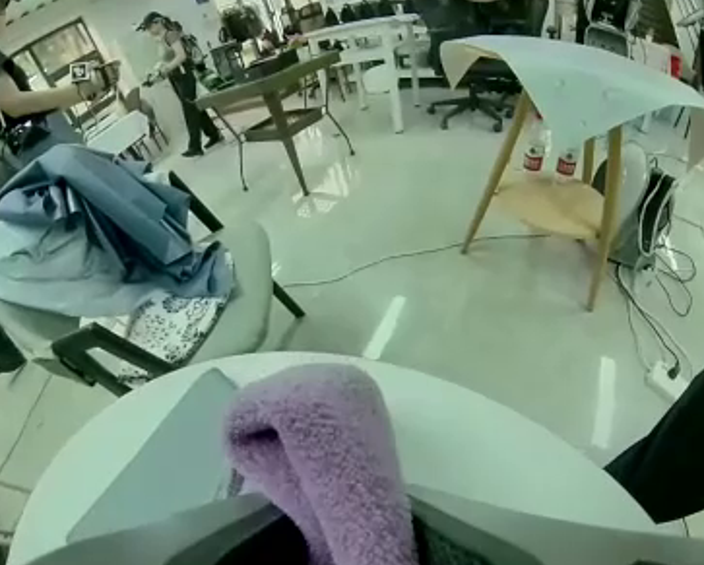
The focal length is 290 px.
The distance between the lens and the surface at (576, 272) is 0.97 meters.
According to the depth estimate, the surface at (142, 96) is 3.27 meters from the camera.
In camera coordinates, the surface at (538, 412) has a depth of 0.68 meters.
